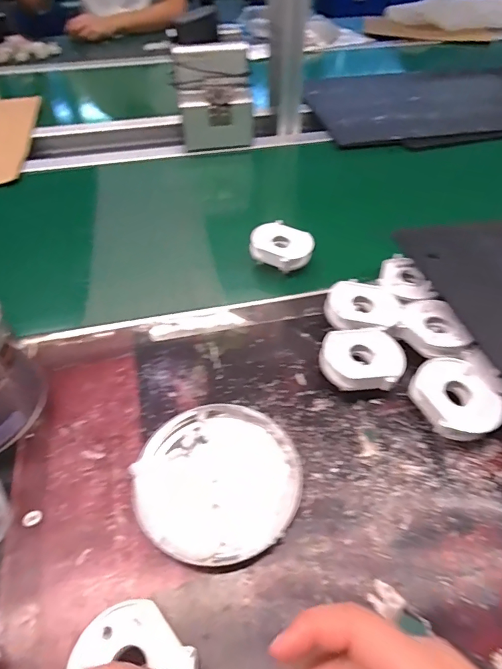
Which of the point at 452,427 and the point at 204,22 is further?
the point at 204,22

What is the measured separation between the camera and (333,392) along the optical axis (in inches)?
16.18

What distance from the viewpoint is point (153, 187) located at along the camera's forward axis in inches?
30.34

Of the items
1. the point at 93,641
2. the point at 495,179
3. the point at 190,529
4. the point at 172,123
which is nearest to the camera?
the point at 93,641

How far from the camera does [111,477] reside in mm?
355

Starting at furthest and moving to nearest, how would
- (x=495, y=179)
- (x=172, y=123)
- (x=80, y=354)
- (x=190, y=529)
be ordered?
(x=172, y=123)
(x=495, y=179)
(x=80, y=354)
(x=190, y=529)

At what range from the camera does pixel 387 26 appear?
140.5 centimetres

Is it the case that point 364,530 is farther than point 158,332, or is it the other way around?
point 158,332

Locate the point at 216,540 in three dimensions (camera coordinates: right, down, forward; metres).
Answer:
(-0.026, 0.153, 0.319)

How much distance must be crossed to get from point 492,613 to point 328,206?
727 mm

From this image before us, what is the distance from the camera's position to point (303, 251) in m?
0.52

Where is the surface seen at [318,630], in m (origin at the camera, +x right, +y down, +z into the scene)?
(0.028, 0.124, 0.179)

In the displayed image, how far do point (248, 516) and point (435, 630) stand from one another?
14.3 centimetres

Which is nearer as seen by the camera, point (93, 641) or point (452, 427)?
point (93, 641)

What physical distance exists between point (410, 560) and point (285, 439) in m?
0.13

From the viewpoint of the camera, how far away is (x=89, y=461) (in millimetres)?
363

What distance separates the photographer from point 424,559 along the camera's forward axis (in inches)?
12.20

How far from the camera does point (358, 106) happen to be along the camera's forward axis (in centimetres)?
87.3

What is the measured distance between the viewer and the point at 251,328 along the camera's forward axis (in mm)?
465

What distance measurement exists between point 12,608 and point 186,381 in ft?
0.71

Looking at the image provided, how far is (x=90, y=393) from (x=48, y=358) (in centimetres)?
6.6

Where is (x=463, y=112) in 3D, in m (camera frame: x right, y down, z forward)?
(0.413, -0.431, 0.833)

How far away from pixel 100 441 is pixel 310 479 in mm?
184
